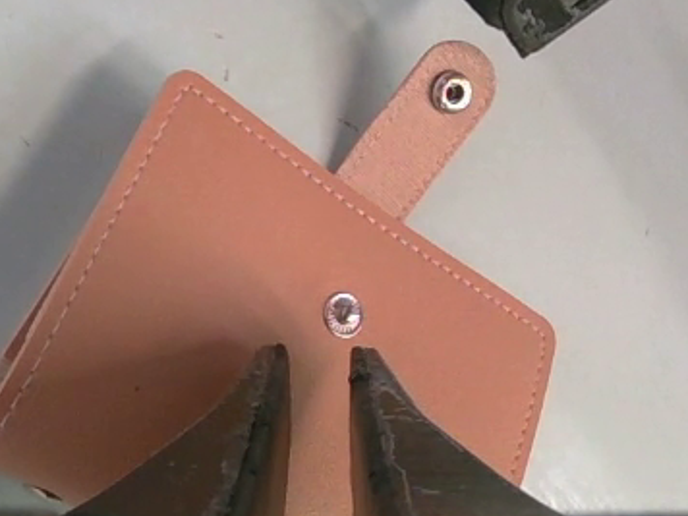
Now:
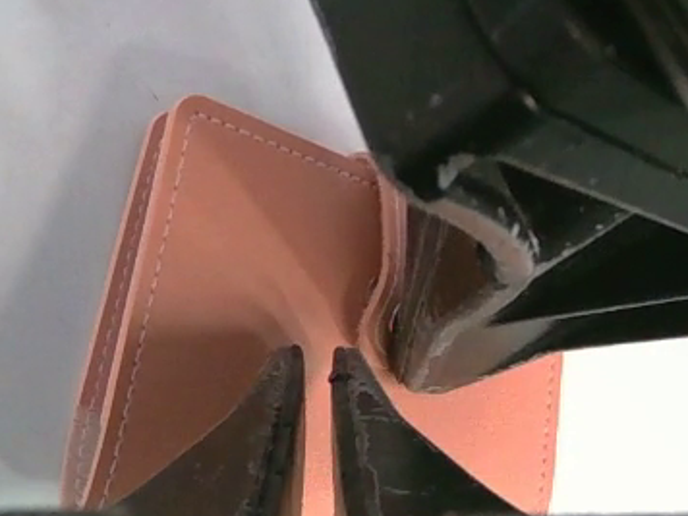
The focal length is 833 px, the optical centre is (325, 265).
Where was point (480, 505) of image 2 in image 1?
on the gripper
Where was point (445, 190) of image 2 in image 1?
moved
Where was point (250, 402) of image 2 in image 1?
on the gripper
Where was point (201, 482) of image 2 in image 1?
on the gripper
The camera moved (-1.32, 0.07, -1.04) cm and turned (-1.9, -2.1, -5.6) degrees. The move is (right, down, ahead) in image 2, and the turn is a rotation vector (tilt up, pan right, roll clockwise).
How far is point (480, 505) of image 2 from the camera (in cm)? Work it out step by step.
Same point in image 1: it moves with the camera, so can't triangulate
Estimated depth ~ 7.9 cm
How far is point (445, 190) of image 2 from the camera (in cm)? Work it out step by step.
Same point in image 1: it moved, so can't triangulate
Estimated depth ~ 6.1 cm
